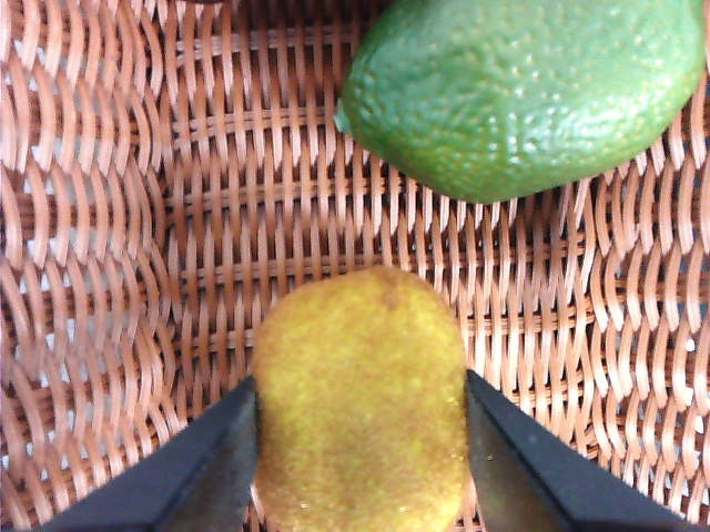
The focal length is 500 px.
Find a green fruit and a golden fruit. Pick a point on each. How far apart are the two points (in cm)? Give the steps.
Green fruit: at (521, 89), depth ~ 10.3 cm
Golden fruit: at (359, 398), depth ~ 11.2 cm
Offset across the image ~ 7.4 cm
Depth offset = 11.2 - 10.3 = 0.9 cm
Distance = sqrt(offset across the image**2 + depth offset**2) = sqrt(7.4**2 + 0.9**2) = 7.5 cm
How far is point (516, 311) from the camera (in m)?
0.158
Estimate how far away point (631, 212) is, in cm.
14.7
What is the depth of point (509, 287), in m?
0.158
